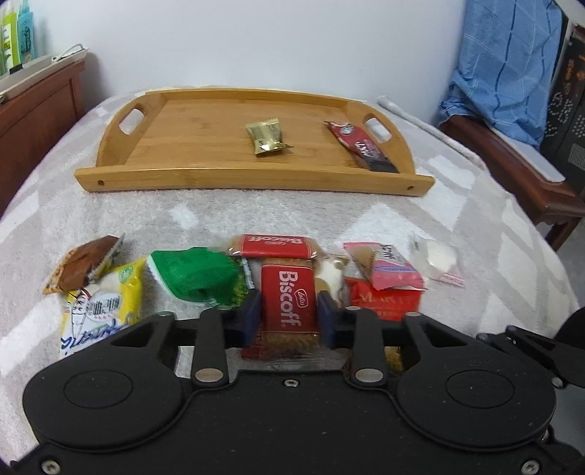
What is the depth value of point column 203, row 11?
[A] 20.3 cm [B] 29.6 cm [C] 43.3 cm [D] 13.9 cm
C
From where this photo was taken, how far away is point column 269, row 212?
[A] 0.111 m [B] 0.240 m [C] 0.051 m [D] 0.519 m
B
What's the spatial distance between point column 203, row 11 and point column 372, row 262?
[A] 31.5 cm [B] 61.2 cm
B
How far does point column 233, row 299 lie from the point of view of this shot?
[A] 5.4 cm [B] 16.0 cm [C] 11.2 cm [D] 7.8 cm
B
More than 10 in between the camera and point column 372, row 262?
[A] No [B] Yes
A
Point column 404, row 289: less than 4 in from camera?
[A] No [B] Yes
A
